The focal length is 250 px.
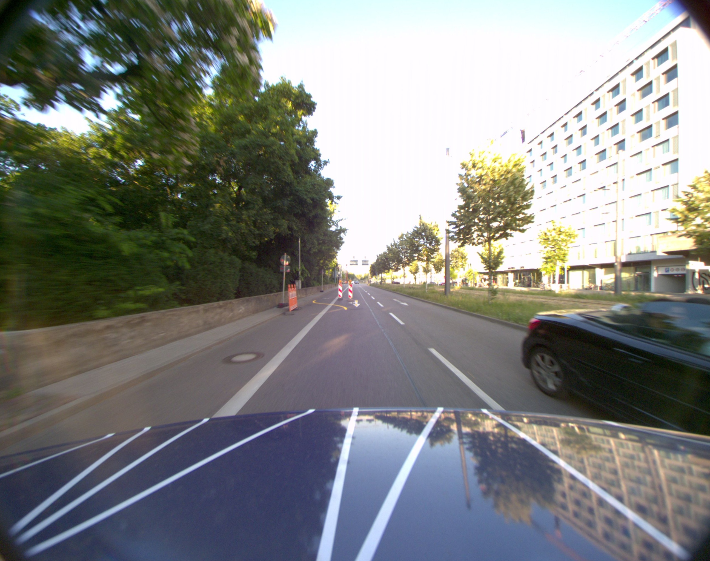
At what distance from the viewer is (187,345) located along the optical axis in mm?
6252

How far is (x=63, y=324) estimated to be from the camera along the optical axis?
185 inches

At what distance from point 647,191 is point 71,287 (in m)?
52.7

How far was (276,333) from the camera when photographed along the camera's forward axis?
26.2 feet

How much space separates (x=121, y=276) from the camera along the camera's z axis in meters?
5.58

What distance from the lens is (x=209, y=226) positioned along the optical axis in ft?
38.9

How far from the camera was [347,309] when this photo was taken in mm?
14221

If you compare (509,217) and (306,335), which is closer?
(306,335)

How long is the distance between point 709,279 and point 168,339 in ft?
165

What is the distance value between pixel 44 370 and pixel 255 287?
10951 mm

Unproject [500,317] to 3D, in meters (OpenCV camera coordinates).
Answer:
(5.20, 1.23, 8.97)

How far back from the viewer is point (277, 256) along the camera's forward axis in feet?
62.2

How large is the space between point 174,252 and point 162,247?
1.25 feet

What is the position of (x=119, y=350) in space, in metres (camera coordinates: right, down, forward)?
(-4.37, 1.24, 4.61)

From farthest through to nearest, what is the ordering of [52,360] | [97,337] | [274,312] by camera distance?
[274,312], [97,337], [52,360]

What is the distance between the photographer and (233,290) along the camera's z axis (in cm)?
1186

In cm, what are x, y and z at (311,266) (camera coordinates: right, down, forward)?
(-475, -176, 2664)

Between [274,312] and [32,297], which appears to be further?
[274,312]

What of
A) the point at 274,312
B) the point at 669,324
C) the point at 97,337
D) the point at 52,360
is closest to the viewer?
the point at 669,324

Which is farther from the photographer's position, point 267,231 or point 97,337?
point 267,231

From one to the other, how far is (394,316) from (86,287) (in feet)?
31.0

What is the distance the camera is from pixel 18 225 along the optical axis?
4.29 metres

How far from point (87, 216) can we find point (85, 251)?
1081 millimetres
